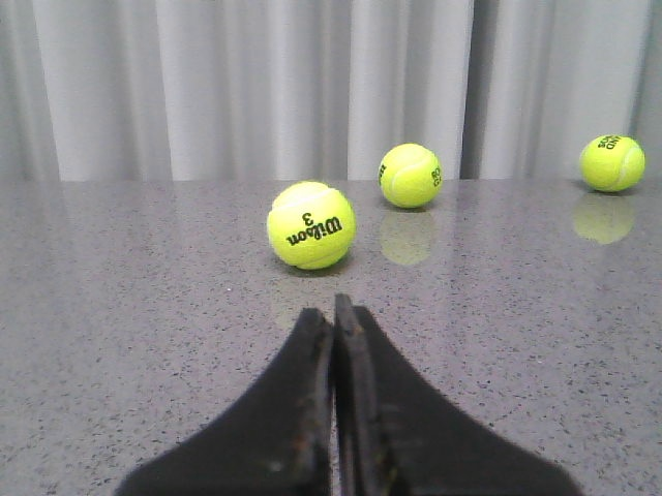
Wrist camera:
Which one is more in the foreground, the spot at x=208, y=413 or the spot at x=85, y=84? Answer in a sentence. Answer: For the spot at x=208, y=413 versus the spot at x=85, y=84, closer to the camera is the spot at x=208, y=413.
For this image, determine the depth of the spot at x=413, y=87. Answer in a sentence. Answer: The spot at x=413, y=87 sits 651 millimetres from the camera.
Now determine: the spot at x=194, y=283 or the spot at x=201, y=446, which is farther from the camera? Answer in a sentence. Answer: Comparing how far the spot at x=194, y=283 and the spot at x=201, y=446 are from the camera, the farther is the spot at x=194, y=283.
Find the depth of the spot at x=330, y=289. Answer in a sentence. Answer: The image puts the spot at x=330, y=289 at a depth of 367 millimetres.
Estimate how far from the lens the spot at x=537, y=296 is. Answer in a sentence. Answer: The depth at the spot at x=537, y=296 is 357 millimetres.
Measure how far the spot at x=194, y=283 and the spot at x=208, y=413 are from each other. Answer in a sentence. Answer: The direct distance between the spot at x=194, y=283 and the spot at x=208, y=413 works out to 150 millimetres.
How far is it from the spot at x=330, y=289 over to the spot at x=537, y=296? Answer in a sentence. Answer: In the real scene, the spot at x=330, y=289 and the spot at x=537, y=296 are separated by 145 millimetres, point to point.
